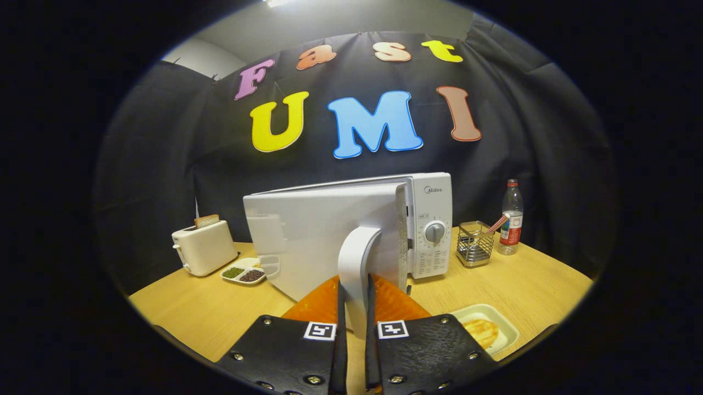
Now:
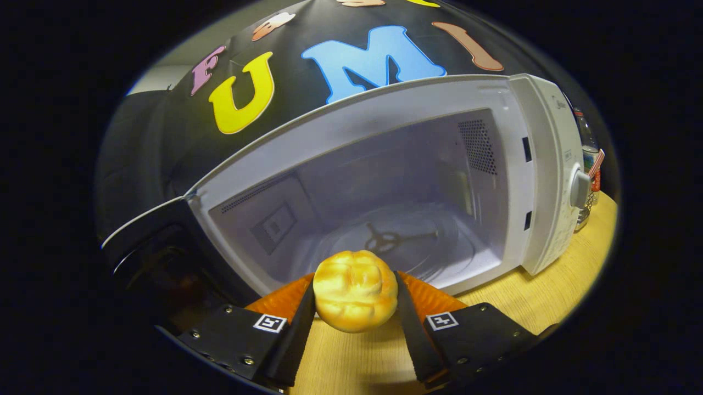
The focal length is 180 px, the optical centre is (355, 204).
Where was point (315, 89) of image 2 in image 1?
[329, 139]
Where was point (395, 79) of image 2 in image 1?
[384, 145]
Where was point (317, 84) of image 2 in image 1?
[332, 135]
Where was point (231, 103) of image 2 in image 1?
[268, 127]
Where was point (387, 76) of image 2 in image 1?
[379, 142]
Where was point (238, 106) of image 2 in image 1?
[273, 132]
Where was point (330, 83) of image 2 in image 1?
[340, 138]
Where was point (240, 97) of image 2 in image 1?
[276, 124]
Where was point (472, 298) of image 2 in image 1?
hidden
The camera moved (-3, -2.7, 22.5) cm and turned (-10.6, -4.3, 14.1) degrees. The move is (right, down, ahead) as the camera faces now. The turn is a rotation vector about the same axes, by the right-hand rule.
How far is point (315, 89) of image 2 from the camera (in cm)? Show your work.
In image 1: (329, 139)
Lens distortion: too large to triangulate
Depth ≈ 36.4 cm
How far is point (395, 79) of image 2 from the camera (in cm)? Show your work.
In image 1: (384, 145)
Lens distortion: too large to triangulate
Depth ≈ 32.8 cm
